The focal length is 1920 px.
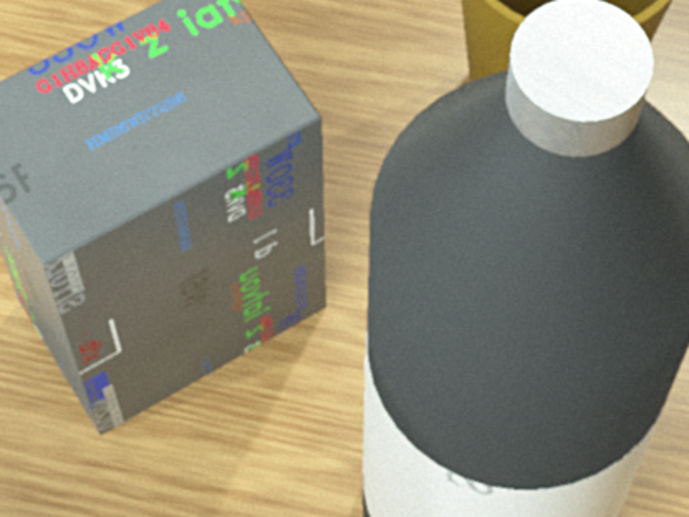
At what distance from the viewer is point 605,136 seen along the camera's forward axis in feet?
1.331

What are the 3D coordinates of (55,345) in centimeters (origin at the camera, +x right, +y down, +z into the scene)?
(-10.0, 3.0, 67.2)

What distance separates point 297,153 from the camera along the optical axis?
1.961ft

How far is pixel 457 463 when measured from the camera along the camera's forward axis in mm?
520

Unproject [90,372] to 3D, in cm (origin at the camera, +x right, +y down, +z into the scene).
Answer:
(-8.4, 3.8, 64.6)

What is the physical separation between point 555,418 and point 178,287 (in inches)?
7.47

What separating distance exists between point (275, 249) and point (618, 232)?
9.15 inches

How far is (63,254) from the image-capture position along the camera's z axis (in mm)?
567

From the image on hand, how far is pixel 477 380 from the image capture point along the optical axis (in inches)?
18.20

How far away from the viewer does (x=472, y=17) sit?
2.210 feet

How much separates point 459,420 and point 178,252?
0.489ft

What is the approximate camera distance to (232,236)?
621 mm

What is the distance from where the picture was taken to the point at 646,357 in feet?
1.502

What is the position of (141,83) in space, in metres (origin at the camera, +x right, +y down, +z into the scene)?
(-0.062, -0.053, 0.591)

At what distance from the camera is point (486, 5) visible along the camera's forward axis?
65.1cm
